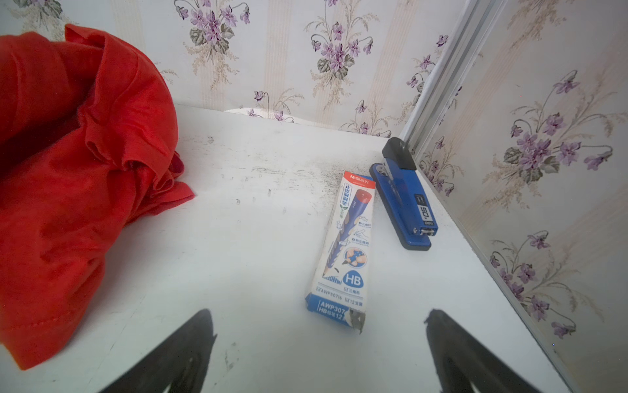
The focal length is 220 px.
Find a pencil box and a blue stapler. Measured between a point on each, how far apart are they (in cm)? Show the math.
Pencil box: at (342, 251), depth ~ 21.9 cm
Blue stapler: at (404, 194), depth ~ 27.3 cm
Offset in the image plane ~ 9.8 cm
Depth offset = 27.3 - 21.9 = 5.4 cm
Distance = sqrt(offset in the image plane**2 + depth offset**2) = sqrt(9.8**2 + 5.4**2) = 11.2 cm
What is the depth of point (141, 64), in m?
0.206
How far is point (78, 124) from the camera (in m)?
0.172
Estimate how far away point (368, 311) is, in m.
0.196
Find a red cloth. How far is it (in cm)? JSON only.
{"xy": [68, 170], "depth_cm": 15.0}
